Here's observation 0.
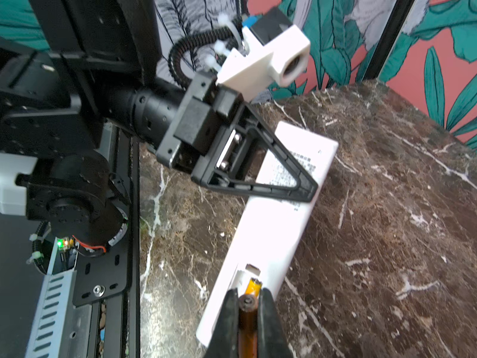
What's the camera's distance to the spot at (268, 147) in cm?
15.2cm
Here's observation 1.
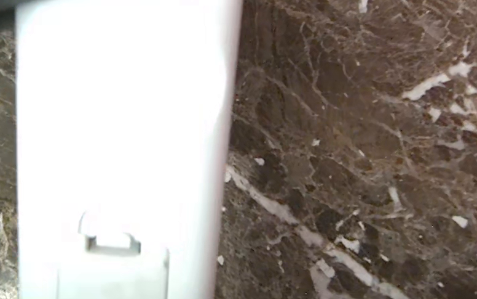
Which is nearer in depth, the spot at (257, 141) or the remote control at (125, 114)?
The remote control at (125, 114)
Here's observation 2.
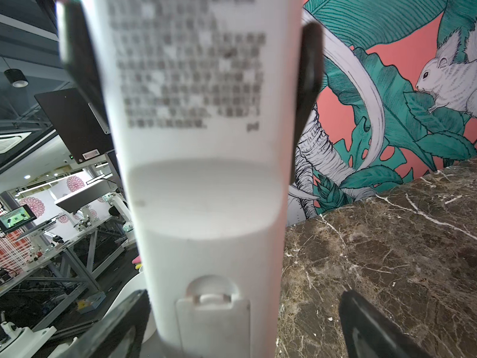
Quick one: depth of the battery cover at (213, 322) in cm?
6.8cm
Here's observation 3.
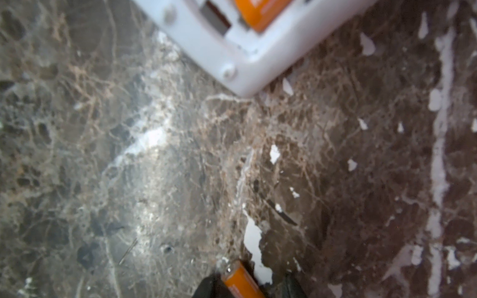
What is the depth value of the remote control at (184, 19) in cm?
5.4cm
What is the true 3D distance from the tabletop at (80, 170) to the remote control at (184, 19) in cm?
7.7cm
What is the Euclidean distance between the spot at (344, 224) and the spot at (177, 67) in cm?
9.6cm
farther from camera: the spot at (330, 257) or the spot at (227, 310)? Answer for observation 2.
The spot at (330, 257)
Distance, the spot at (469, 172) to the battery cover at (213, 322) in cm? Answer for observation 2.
70.5cm
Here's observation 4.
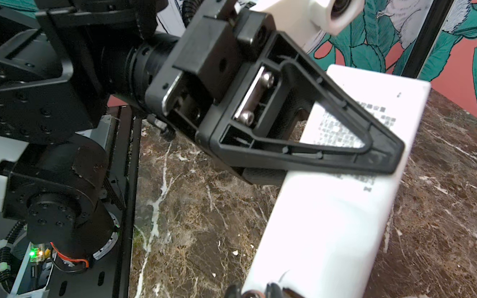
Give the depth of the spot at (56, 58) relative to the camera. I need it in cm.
17.0cm
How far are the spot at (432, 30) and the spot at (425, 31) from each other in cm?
1.5cm
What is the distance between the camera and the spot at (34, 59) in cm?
16.3cm
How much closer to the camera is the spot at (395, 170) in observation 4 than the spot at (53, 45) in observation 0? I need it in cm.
4.3cm
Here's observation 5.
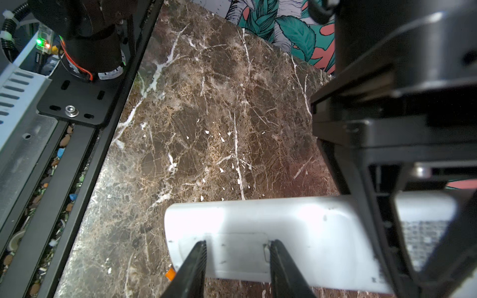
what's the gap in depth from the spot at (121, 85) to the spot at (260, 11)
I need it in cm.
20.1cm
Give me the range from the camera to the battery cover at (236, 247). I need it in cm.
10.1cm
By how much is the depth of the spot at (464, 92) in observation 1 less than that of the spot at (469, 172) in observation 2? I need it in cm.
21.9cm
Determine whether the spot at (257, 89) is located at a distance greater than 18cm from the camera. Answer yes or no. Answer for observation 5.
Yes
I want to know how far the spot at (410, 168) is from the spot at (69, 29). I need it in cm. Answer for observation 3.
15.1cm
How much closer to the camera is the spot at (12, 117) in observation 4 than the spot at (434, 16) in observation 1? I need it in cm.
10.7cm
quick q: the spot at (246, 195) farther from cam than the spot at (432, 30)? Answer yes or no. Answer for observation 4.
No
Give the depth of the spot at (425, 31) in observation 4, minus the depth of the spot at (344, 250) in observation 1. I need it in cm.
38.0cm
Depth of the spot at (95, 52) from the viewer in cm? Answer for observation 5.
21.3cm
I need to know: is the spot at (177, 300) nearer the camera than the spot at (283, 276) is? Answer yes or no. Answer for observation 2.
Yes
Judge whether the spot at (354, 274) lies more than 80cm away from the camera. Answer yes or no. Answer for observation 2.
No
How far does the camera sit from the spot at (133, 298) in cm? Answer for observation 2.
8.2cm
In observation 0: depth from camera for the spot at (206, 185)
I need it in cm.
14.6cm
